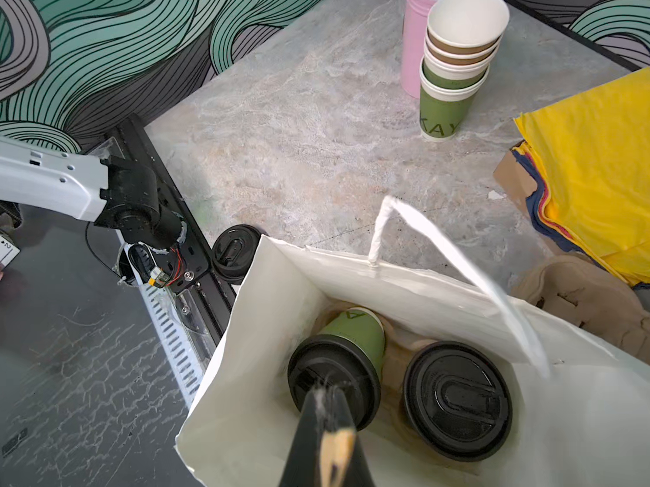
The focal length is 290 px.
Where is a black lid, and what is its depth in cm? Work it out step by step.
Location: (456, 396)
Endpoints: (422, 436), (493, 365)
Size in pixels = √((493 − 422)² + (436 − 365)²) = 100 px
True size ≈ 8.6 cm
Distance = focal length × true size ÷ size in pixels = 290 × 8.6 ÷ 100 = 24.9 cm
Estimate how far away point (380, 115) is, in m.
0.529
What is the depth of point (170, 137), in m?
0.590
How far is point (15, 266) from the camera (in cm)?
53.5
